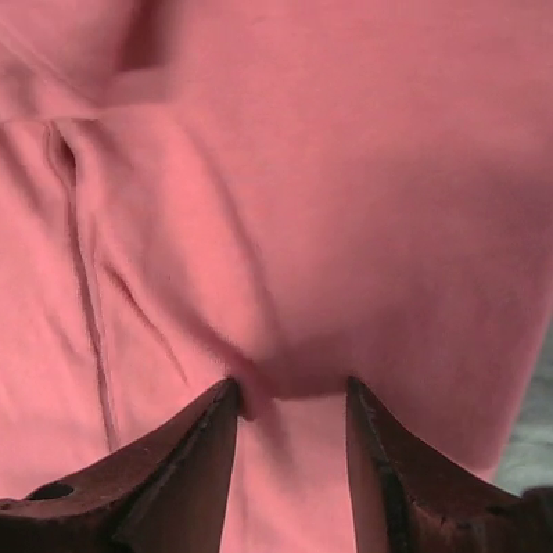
Input: By how much, and which way, is the cloth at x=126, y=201 off to the side of the gripper in millimeters? A rough figure will do.
Output: left: 41 millimeters
Input: How far should the end effector advance along its axis to be level with the cloth in millimeters? A rough figure will do.
Output: 31 millimeters
